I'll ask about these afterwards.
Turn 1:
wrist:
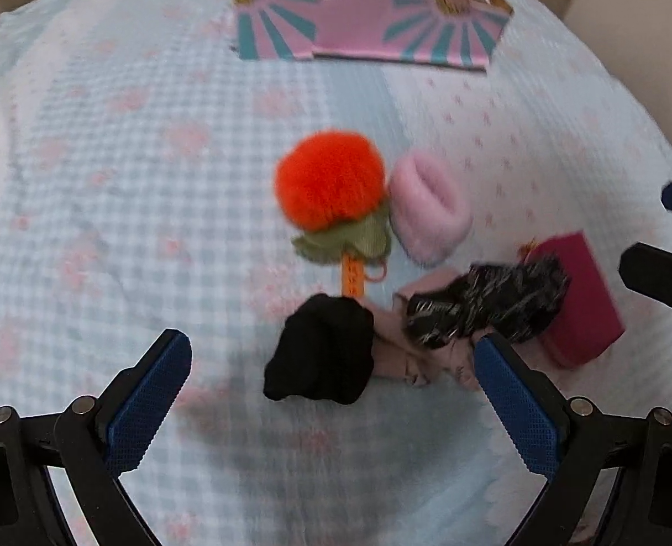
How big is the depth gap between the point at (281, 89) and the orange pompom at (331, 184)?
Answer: 79 millimeters
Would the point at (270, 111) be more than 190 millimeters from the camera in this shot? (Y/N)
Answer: Y
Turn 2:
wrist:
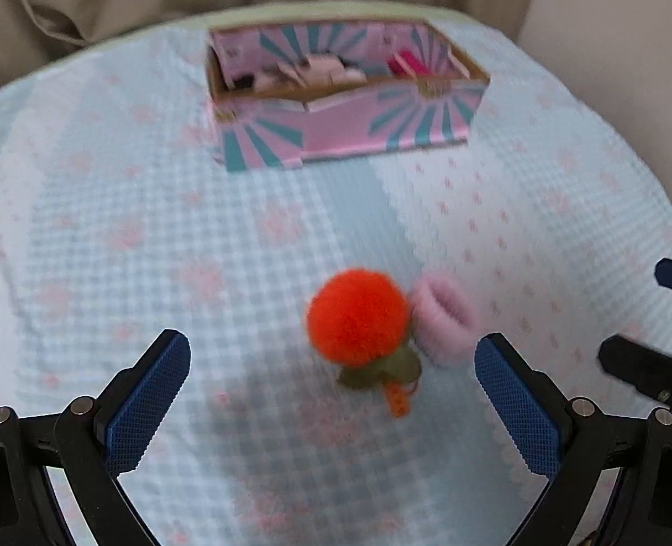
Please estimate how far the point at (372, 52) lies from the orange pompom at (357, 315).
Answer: 362 millimeters
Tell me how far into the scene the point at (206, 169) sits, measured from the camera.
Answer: 367 millimeters
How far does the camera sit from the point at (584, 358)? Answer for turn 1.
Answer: 212 millimeters
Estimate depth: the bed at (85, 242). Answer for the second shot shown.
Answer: 301 millimeters
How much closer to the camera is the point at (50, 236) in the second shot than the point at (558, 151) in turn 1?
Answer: 52 millimeters
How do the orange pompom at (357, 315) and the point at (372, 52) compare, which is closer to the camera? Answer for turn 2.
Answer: The orange pompom at (357, 315)
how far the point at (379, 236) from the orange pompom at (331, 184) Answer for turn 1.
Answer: 51 millimeters
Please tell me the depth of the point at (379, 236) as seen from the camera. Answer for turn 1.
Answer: 244 millimeters
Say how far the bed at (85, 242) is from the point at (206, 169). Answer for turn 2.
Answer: 168 millimeters
